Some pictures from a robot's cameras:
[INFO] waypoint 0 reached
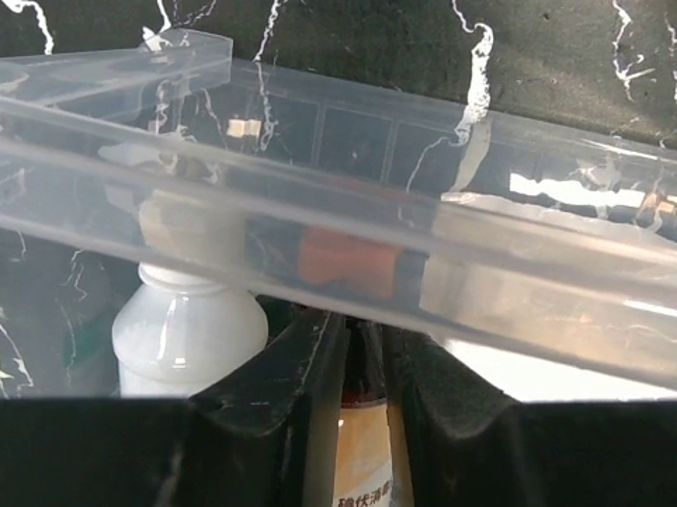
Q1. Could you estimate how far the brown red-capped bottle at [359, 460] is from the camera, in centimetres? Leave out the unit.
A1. 15.6

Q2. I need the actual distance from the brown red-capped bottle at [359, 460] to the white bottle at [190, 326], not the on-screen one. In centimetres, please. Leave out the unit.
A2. 6.0

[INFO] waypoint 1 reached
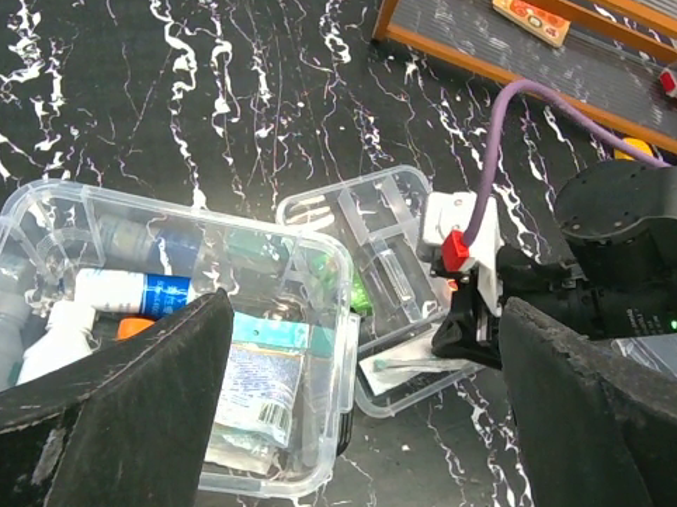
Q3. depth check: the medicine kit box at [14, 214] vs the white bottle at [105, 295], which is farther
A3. white bottle

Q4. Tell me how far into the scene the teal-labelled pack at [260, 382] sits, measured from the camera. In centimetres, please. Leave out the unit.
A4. 39.6

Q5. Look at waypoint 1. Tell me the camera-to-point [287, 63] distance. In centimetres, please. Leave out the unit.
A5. 58.4

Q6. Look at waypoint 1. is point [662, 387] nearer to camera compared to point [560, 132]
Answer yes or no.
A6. Yes

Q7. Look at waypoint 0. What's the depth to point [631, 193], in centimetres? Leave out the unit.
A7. 15.3

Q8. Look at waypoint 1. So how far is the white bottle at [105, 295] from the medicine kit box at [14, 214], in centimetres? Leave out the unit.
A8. 10.1

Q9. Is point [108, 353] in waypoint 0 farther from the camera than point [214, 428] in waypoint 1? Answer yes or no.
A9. No

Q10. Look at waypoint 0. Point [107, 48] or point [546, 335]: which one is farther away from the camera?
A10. point [107, 48]

